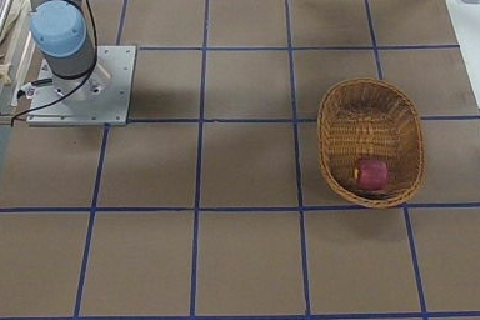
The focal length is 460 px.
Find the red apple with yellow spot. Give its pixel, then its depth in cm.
(370, 175), 100.8 cm
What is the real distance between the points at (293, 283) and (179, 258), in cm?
25.1
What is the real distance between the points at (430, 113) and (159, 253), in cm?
75.7
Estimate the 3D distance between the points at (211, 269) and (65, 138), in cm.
49.9
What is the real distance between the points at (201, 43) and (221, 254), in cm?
61.1
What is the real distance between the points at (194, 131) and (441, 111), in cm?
63.6
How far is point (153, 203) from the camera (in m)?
1.071
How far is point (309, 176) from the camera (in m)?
1.099
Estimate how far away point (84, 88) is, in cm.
116.3
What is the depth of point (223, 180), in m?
1.098
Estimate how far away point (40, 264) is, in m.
1.002
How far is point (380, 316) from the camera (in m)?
0.944
